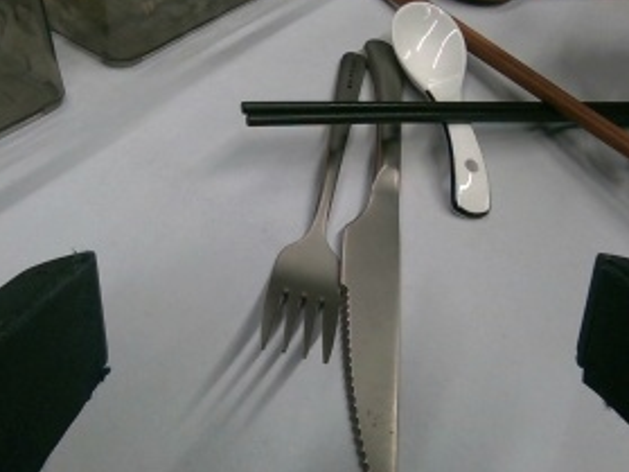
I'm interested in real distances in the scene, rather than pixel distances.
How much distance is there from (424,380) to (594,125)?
0.153 metres

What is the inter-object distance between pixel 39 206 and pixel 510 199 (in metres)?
0.185

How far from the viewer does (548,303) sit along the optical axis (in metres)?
0.179

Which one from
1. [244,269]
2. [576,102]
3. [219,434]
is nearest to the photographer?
[219,434]

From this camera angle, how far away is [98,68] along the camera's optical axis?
0.220 metres

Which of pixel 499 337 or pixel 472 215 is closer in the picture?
pixel 499 337

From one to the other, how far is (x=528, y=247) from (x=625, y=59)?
202 millimetres

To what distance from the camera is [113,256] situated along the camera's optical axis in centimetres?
15.9

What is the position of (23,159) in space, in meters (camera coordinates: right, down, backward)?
(-0.109, -0.029, -0.179)

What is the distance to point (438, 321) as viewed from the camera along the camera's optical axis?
0.165 meters

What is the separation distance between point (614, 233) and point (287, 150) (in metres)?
0.142

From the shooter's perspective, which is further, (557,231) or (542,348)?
(557,231)

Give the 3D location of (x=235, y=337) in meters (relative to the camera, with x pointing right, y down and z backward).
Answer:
(-0.024, 0.031, -0.149)

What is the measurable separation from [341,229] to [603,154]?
150 mm

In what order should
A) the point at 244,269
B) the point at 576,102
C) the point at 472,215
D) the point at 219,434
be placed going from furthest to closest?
1. the point at 576,102
2. the point at 472,215
3. the point at 244,269
4. the point at 219,434

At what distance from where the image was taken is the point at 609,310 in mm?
81

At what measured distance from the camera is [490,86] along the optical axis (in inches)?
10.47

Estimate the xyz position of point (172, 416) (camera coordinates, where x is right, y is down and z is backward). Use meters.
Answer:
(-0.039, 0.049, -0.131)

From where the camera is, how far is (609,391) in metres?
0.083

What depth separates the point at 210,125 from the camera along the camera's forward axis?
0.209 meters

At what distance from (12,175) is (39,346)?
0.444 feet

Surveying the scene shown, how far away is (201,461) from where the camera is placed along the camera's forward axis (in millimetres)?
125

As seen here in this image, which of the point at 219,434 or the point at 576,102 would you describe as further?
the point at 576,102
